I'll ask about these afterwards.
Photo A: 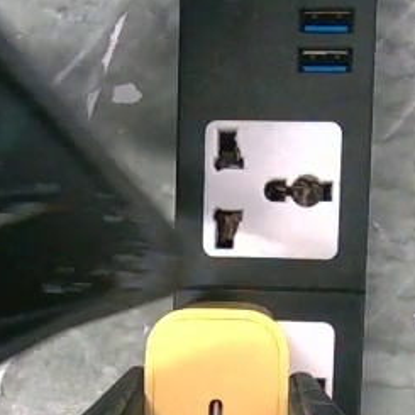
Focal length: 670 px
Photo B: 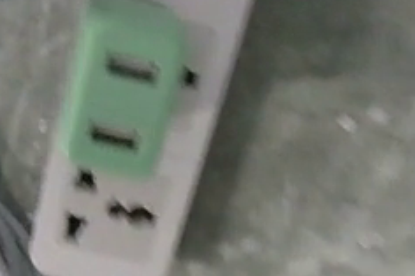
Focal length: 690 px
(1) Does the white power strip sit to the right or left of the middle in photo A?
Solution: right
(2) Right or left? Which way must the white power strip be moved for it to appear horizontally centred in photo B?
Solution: right
